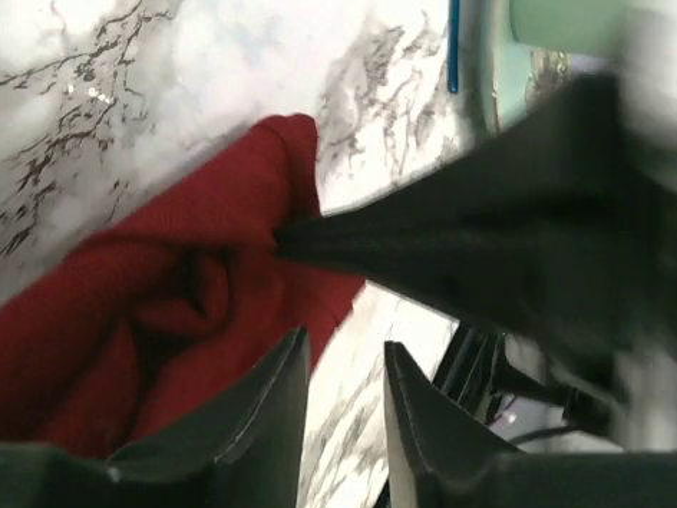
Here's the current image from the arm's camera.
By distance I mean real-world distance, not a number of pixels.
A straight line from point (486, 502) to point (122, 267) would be 12.2 cm long.
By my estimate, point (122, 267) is 14.0 cm from the camera.
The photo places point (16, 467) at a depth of 3.5 cm.
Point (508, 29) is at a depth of 37.1 cm.
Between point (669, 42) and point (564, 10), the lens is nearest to point (669, 42).
